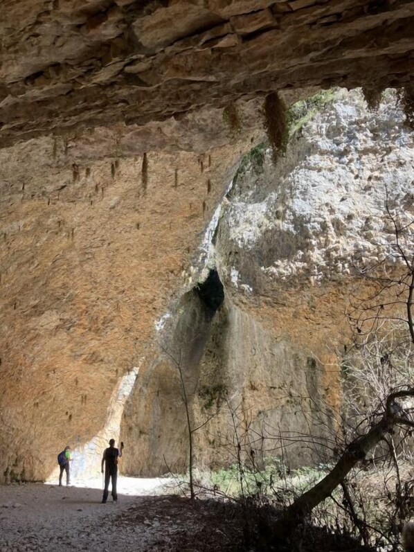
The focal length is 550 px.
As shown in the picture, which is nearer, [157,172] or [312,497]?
[312,497]

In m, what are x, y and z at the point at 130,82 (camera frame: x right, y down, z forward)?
(-0.68, -1.71, 4.84)

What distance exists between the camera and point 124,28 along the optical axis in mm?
4117

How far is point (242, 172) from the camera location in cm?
1489

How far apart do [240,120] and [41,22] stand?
389cm

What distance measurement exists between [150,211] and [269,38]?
8.39 metres

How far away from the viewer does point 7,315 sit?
40.7 feet

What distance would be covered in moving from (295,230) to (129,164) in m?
4.18

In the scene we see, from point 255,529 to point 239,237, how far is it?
879 cm

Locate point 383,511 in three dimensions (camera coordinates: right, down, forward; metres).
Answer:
(2.10, 2.80, 6.50)

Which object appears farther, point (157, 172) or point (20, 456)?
point (20, 456)

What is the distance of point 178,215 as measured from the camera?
41.7 ft

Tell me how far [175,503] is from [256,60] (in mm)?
7961

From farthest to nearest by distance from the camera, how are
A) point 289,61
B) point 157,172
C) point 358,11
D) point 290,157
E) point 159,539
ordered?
point 290,157, point 157,172, point 159,539, point 289,61, point 358,11

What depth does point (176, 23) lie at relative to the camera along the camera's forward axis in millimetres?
4004

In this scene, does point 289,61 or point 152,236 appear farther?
point 152,236

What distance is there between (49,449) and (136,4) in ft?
47.9

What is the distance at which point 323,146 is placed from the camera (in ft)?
41.5

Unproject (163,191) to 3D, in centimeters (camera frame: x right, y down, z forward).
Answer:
(-94, -182, 1173)

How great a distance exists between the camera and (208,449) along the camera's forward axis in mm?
16438

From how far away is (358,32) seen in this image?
13.8 ft

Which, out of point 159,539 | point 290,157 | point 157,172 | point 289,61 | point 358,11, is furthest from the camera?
point 290,157

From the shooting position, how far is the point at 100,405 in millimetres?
16891
